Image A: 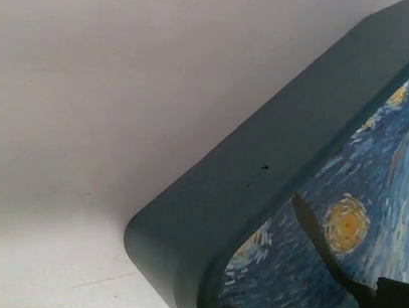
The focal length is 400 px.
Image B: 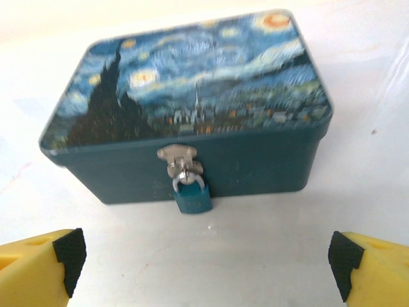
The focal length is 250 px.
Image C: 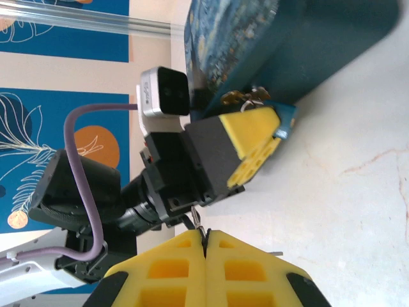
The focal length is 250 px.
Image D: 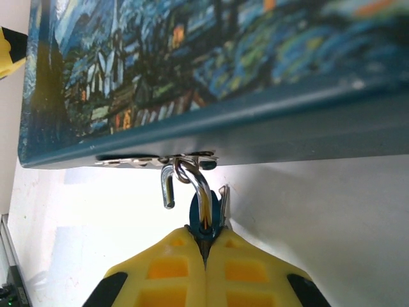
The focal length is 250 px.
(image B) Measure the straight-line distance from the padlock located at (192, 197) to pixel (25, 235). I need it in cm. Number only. 14.3
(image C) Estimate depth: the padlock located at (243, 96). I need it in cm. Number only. 18.4
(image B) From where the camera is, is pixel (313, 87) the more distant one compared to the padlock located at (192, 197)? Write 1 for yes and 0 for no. 0
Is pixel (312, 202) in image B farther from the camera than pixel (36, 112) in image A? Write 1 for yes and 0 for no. 1
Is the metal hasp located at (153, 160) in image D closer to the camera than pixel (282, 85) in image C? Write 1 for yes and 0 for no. 1
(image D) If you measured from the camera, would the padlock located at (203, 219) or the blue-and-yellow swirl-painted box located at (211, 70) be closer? blue-and-yellow swirl-painted box
